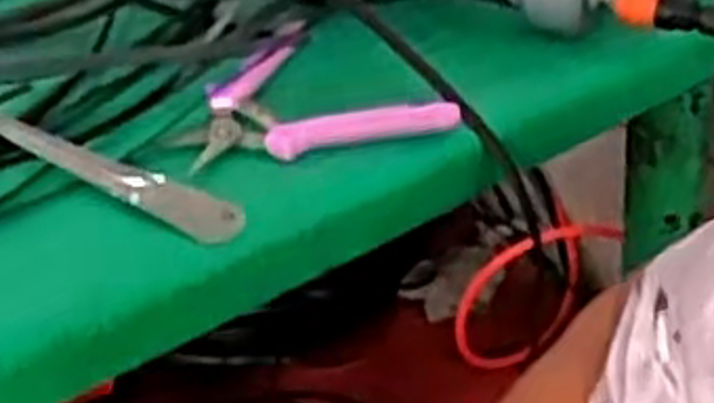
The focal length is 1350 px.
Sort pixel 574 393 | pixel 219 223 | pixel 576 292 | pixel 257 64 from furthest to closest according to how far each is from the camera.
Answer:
pixel 576 292 → pixel 257 64 → pixel 219 223 → pixel 574 393

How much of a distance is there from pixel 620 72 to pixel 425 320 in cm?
60.6

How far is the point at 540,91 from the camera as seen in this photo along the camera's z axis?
0.716 meters

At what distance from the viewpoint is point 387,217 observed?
684 millimetres

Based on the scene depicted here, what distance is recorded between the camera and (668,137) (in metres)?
0.912

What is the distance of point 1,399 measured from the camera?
0.581m

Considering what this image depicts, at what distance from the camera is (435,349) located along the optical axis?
4.175 feet

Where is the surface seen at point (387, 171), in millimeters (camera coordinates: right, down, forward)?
(15, -15, 680)

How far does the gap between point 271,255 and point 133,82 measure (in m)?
0.158

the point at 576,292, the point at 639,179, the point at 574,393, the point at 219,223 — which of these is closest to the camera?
the point at 574,393

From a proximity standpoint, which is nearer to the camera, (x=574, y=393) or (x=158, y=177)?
(x=574, y=393)

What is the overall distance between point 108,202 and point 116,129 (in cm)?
6.8

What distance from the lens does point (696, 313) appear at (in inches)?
11.78

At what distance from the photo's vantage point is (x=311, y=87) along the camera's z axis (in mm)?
715

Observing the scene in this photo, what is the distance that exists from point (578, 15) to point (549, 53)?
0.133 ft

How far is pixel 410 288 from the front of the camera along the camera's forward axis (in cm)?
129.7

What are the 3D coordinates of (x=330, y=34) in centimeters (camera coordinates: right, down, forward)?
(-1.4, -9.2, 74.7)

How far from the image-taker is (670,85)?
781 mm

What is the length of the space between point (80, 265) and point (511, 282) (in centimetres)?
67.5

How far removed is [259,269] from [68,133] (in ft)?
0.485

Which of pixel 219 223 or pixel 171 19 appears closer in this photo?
pixel 219 223

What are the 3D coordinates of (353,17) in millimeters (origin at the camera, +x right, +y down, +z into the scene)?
(-2, -102, 751)

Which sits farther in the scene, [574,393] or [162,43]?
[162,43]
